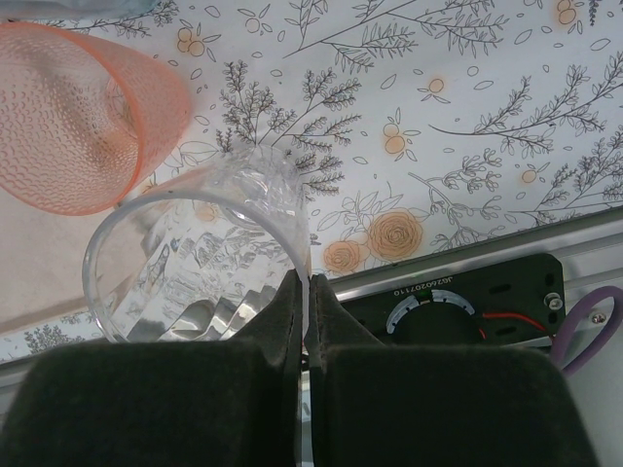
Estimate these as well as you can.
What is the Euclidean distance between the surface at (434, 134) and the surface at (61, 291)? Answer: ~12.0 inches
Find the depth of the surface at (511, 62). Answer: ~9.0 inches
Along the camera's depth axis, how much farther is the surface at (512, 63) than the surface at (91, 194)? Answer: ~1.7 inches
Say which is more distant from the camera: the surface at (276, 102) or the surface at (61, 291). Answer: The surface at (61, 291)
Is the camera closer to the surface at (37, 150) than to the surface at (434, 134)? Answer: Yes
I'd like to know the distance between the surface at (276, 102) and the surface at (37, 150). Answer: ~5.2 inches
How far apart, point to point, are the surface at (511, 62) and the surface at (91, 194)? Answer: ~9.6 inches
